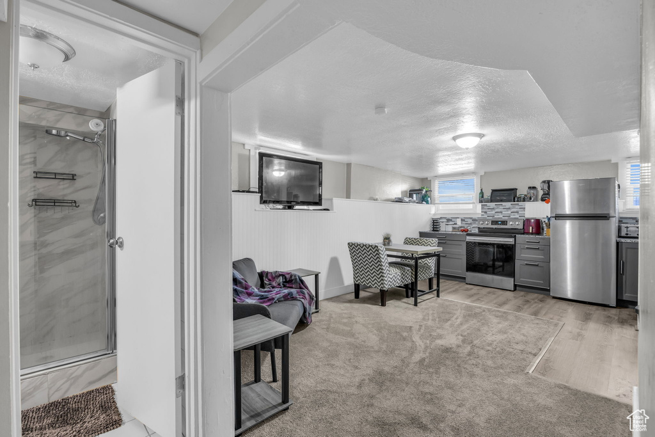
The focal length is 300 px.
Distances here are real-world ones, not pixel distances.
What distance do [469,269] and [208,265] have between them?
5.32 m

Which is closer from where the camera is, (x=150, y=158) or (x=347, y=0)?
(x=347, y=0)

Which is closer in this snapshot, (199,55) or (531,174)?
(199,55)

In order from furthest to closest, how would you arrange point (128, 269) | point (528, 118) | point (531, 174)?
point (531, 174) > point (528, 118) > point (128, 269)

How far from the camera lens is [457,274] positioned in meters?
5.85

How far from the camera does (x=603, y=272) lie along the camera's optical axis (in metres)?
4.21

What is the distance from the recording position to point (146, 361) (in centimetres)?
172

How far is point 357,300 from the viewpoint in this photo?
4.48 m

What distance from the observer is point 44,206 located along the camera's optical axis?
2.44 metres

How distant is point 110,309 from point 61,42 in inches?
78.7

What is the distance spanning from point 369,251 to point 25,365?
3.47m

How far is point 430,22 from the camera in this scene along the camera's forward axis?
1054 mm

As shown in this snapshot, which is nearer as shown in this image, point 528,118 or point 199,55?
point 199,55

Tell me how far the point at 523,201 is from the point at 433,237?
1.75 metres

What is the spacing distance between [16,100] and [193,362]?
50.2 inches

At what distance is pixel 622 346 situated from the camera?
9.62 feet

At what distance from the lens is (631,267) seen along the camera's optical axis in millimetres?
4047

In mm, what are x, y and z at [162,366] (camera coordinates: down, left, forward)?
(791, 882, 1617)

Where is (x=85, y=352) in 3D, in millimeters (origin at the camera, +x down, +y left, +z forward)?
(1109, 1999, 2494)

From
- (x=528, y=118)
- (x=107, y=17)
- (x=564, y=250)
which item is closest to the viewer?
(x=107, y=17)

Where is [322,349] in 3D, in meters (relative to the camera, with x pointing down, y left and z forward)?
(1.21, 0.05, 2.79)

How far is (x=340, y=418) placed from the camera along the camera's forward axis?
1.86 m

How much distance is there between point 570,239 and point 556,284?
0.72 metres
